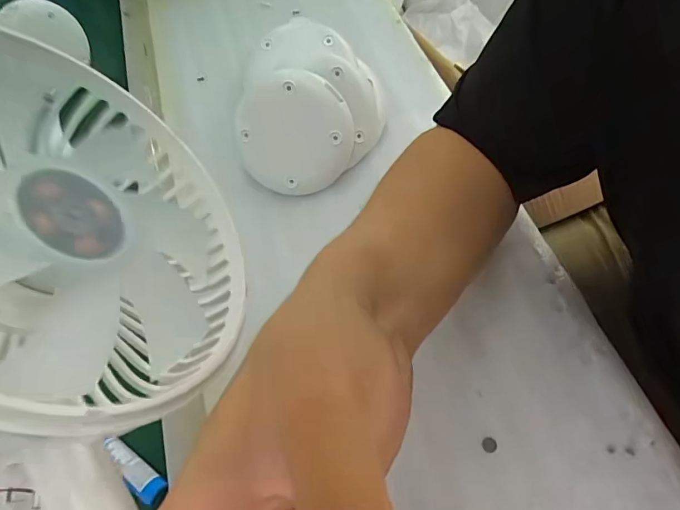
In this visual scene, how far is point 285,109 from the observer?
386 millimetres

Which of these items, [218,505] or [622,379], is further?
[622,379]

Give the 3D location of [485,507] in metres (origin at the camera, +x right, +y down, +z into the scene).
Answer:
(0.094, 0.162, 0.282)

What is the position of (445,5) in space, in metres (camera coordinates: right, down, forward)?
(0.185, -0.437, 0.770)

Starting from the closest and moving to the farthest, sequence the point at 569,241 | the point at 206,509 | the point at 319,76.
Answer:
1. the point at 206,509
2. the point at 319,76
3. the point at 569,241

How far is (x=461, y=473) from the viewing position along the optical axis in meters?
0.292

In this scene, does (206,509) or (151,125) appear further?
(151,125)

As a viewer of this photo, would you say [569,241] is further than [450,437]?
Yes

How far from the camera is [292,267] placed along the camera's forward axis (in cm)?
43.2

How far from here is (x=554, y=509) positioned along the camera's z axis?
11.07 inches

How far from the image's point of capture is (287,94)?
15.01 inches

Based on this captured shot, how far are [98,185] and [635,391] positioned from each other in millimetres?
351

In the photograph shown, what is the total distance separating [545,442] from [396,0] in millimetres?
715

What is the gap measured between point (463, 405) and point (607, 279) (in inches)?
13.09

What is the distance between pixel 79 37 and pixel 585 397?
2.205ft

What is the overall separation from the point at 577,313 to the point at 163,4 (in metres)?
0.666

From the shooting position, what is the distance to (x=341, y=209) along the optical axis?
42.3cm

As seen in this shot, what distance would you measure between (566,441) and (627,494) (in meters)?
0.044

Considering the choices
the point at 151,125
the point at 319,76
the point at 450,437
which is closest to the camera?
the point at 151,125

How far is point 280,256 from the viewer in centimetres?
43.4

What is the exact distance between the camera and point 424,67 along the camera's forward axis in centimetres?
49.8

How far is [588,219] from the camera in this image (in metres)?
0.528

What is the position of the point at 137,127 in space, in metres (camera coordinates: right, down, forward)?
(-0.082, -0.052, 0.179)
